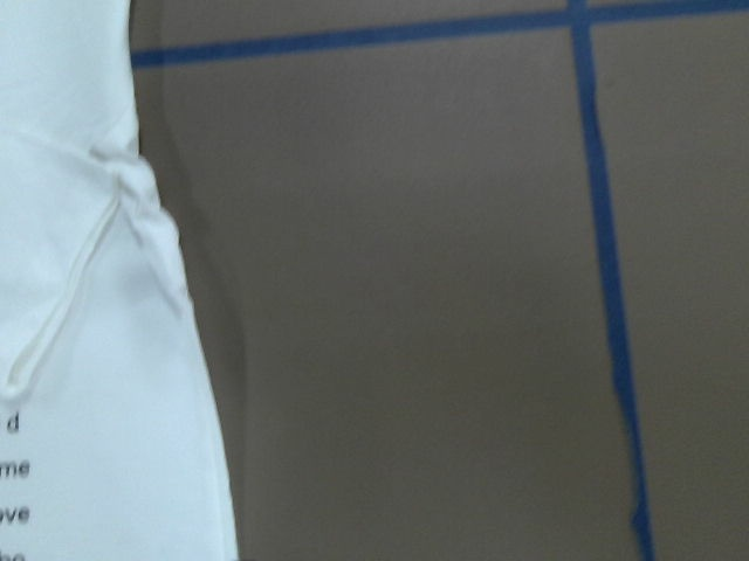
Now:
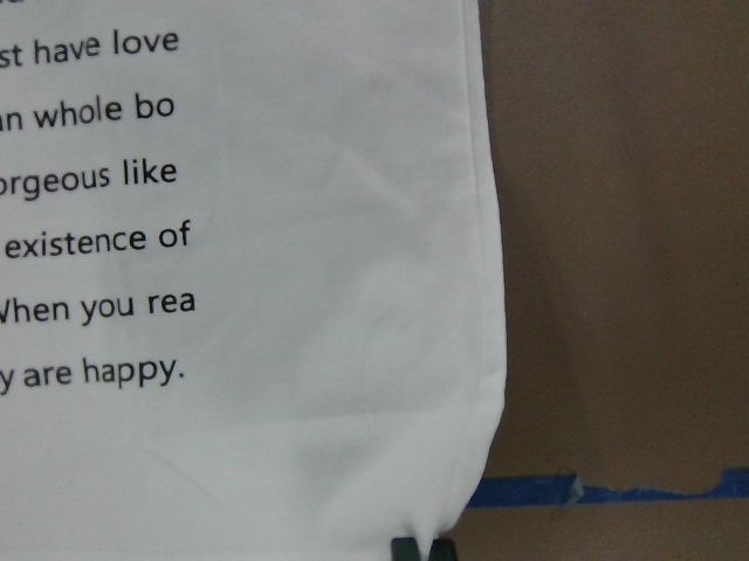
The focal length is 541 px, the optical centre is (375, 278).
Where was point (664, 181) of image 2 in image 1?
out of view
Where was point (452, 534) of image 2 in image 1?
out of view
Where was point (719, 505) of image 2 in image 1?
out of view
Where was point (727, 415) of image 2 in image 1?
out of view
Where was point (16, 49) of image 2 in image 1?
out of view
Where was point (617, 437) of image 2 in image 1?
out of view
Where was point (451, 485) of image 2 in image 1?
out of view
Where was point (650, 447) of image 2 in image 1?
out of view
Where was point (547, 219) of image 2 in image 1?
out of view
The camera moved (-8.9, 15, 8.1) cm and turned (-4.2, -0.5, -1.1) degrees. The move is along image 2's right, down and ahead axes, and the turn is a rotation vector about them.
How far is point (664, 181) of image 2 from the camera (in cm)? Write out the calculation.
Same point in image 1: out of view, so can't triangulate
Depth by eye ≈ 18.1 cm
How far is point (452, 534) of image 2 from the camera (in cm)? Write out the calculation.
Same point in image 1: out of view, so can't triangulate
Depth by eye ≈ 18.3 cm
